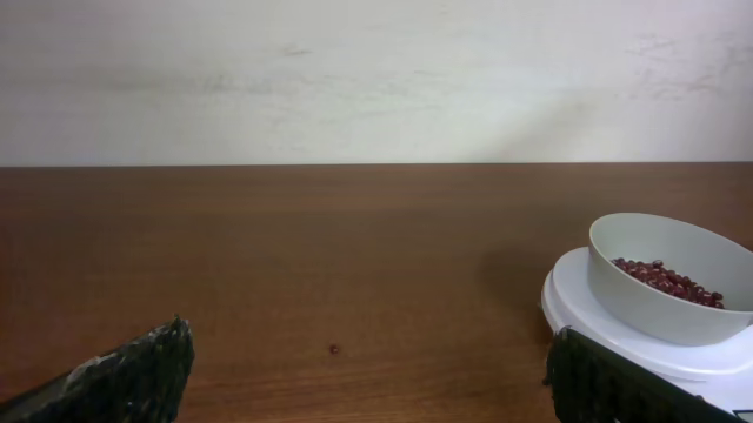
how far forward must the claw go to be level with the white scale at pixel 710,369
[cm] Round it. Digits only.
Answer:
11
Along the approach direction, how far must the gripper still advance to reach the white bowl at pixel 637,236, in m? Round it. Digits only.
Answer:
0.22
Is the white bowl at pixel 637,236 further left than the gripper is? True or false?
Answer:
False
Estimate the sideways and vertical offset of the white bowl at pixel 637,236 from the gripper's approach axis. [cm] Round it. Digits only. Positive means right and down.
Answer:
23, 10
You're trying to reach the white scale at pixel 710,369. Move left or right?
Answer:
right
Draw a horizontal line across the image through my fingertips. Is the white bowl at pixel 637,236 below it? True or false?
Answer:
False
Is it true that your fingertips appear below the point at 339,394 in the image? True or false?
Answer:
False
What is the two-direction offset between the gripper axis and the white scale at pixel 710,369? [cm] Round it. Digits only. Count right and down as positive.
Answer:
22, 13
